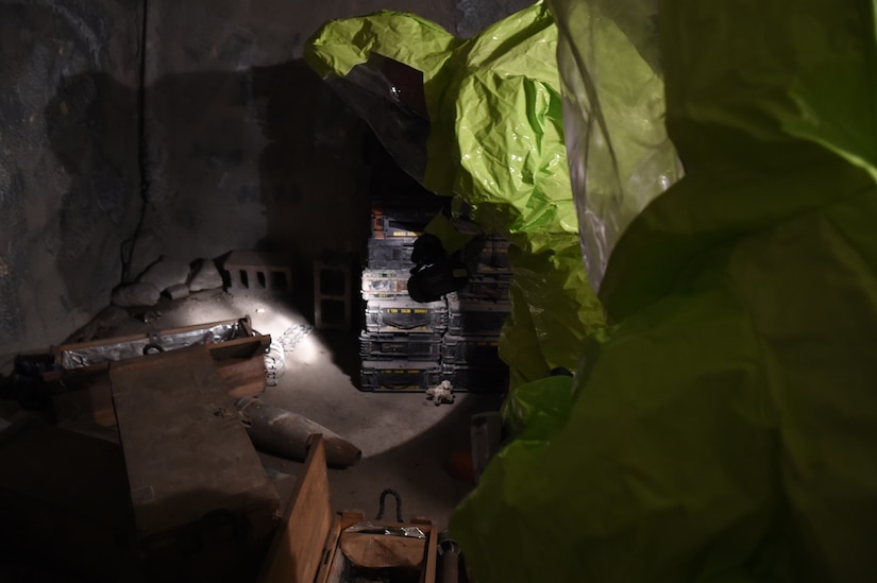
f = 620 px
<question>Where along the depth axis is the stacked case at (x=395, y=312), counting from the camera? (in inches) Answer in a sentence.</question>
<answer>In camera coordinates, the stacked case at (x=395, y=312) has a depth of 127.8 inches.</answer>
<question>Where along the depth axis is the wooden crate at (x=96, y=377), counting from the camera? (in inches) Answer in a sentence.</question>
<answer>In camera coordinates, the wooden crate at (x=96, y=377) has a depth of 115.2 inches.</answer>
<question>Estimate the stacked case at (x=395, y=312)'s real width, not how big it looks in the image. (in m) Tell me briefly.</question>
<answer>Edge to edge, the stacked case at (x=395, y=312) spans 0.424 metres.</answer>
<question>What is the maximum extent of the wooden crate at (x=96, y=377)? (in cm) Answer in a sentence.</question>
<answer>Measured along its longest side, the wooden crate at (x=96, y=377) is about 102.1 centimetres.</answer>
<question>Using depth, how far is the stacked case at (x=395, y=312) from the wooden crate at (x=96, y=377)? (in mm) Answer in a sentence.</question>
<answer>As the crow flies, the stacked case at (x=395, y=312) to the wooden crate at (x=96, y=377) is 1456 millimetres.</answer>
